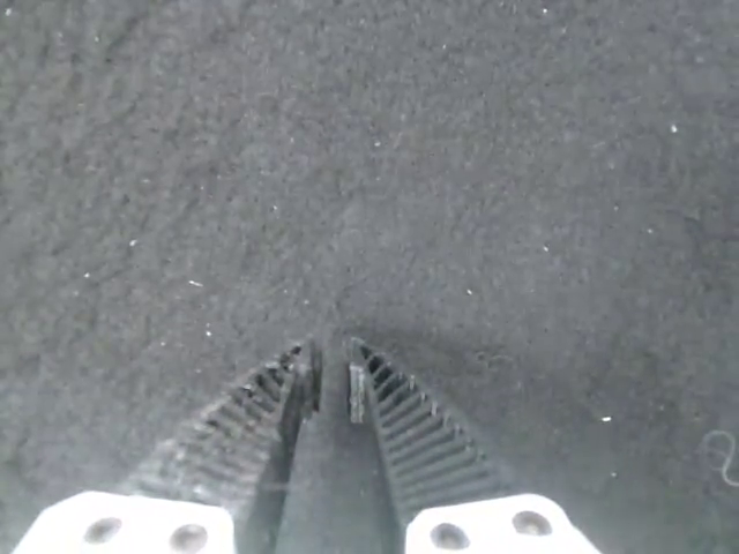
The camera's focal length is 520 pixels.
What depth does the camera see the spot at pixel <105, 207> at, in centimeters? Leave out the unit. 13.8
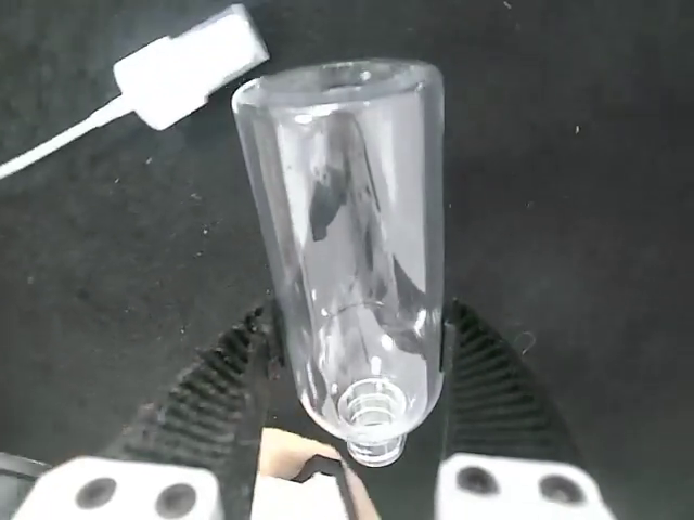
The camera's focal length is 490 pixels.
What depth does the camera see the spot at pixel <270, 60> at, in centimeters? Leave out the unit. 15.9
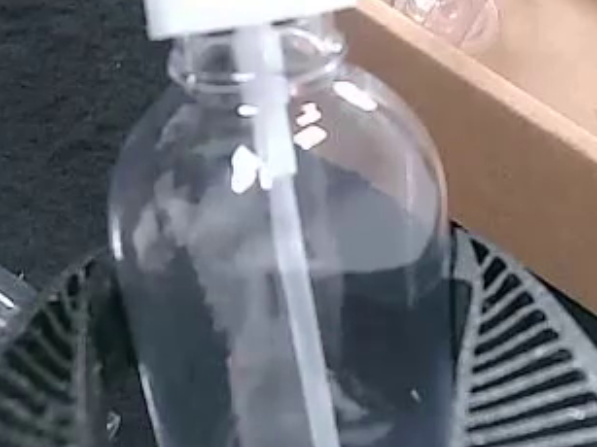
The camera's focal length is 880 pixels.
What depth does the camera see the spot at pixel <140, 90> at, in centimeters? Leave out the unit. 25.6
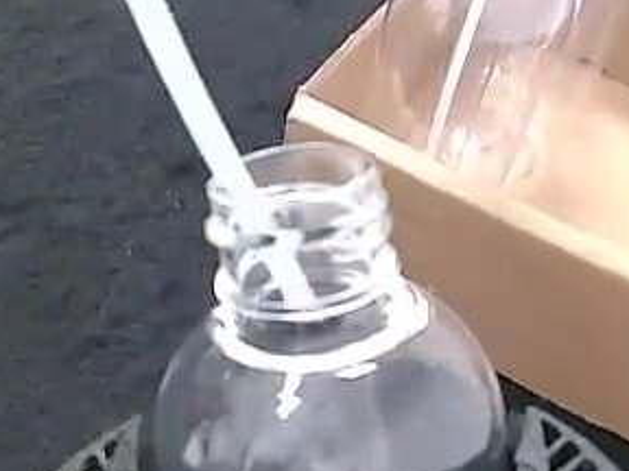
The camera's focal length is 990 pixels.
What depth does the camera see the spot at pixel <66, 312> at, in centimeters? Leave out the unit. 25.4
